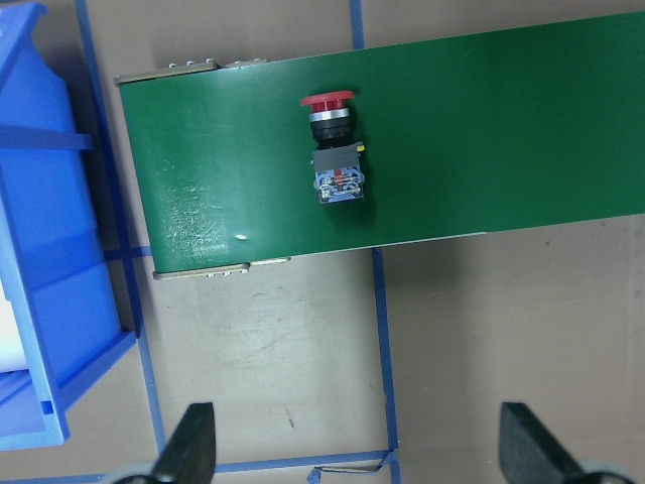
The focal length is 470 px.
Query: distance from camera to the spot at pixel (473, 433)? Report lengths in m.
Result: Roughly 0.480m from the viewpoint.
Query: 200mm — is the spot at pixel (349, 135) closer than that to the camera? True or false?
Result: false
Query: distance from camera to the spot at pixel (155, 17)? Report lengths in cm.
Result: Looks like 41.2cm.
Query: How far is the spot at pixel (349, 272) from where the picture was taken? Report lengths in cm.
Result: 45.2cm or so.
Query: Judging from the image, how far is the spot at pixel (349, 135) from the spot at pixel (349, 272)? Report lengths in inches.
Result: The distance is about 5.8in.
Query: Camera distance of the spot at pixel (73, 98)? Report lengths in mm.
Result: It's roughly 426mm from the lens.
